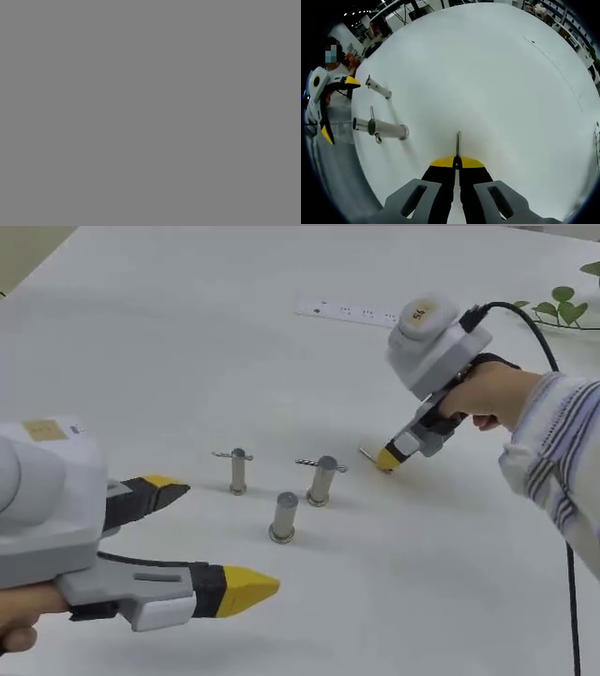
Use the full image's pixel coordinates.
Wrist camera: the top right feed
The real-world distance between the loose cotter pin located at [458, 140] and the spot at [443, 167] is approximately 52 millimetres.
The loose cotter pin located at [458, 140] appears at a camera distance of 127 millimetres.
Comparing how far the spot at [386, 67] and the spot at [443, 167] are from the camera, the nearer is the spot at [443, 167].
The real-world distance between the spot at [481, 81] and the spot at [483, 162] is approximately 118 millimetres.
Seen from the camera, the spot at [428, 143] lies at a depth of 131 millimetres.
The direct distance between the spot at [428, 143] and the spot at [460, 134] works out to 47 millimetres.
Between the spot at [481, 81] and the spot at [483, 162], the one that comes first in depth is the spot at [483, 162].
